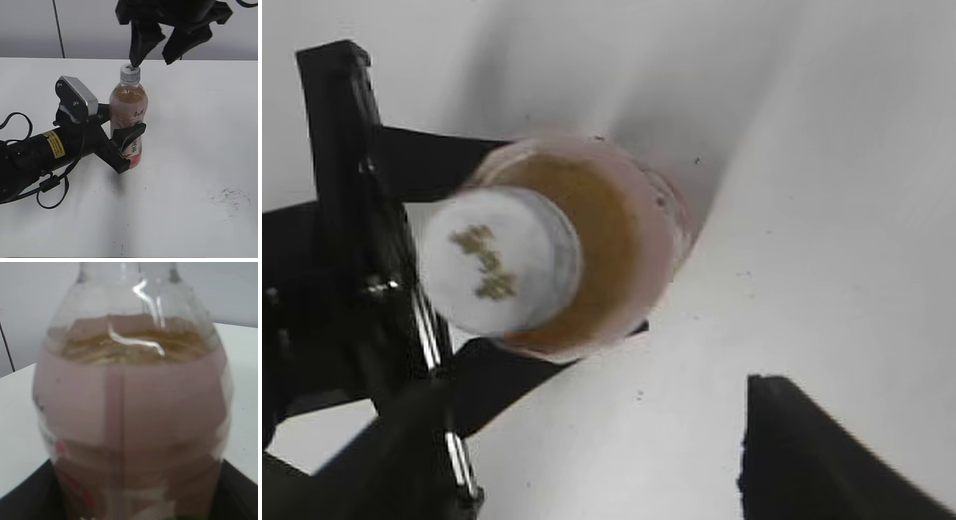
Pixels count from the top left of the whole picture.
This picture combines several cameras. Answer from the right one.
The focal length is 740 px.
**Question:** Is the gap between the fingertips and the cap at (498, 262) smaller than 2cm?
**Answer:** No

